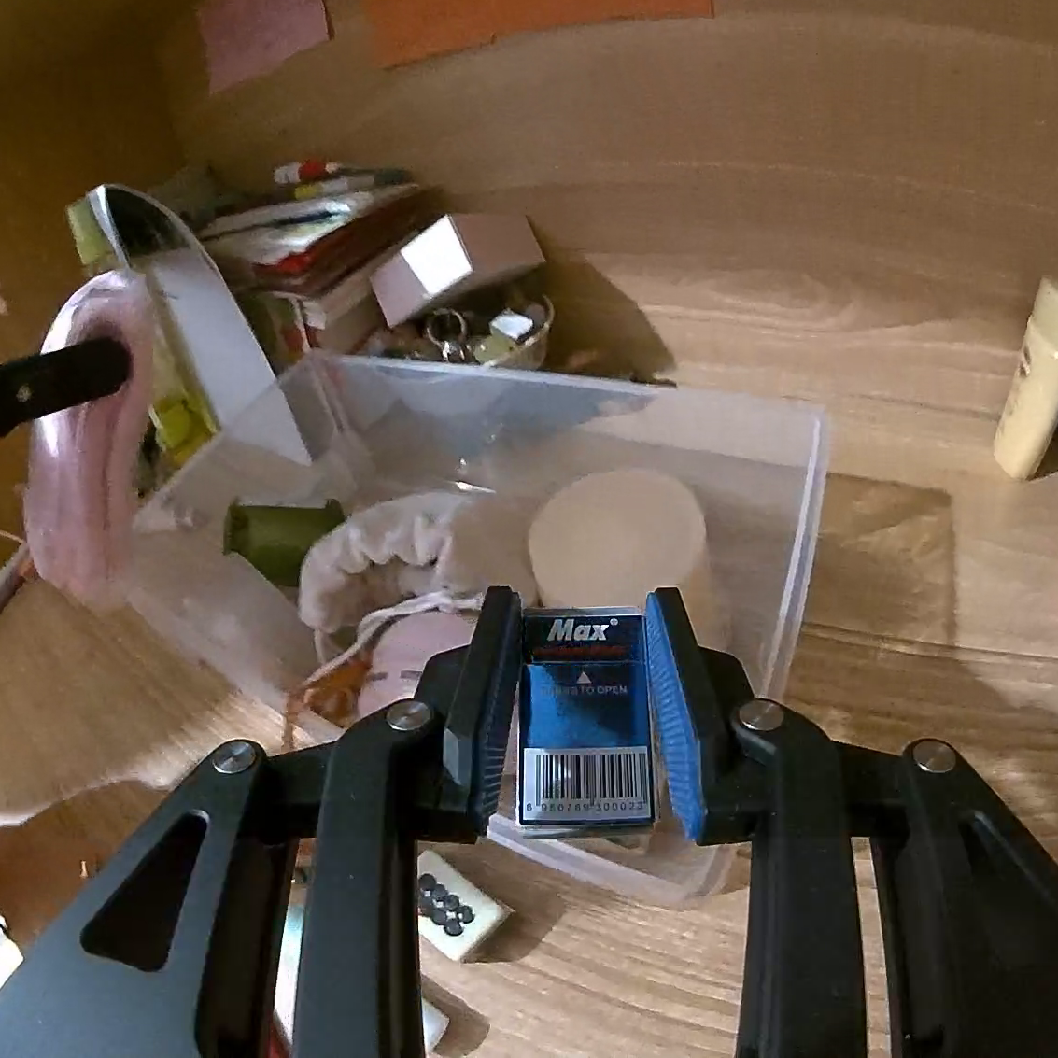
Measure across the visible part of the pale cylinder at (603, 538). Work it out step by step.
True size ≈ 5.4 cm
Endpoints: (530, 524), (709, 560)
Size in pixels = √((709 - 530)² + (560 - 524)²) = 183 px
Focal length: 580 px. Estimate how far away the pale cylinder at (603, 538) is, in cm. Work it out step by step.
Distance from the camera = focal length × true size / size in pixels = 580 × 5.4 / 183 = 17.1 cm
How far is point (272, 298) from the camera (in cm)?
28.5
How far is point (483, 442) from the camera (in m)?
0.270
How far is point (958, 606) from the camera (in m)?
0.194
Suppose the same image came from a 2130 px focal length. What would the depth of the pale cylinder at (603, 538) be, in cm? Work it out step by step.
Distance from the camera = focal length × true size / size in pixels = 2130 × 5.4 / 183 = 62.9 cm
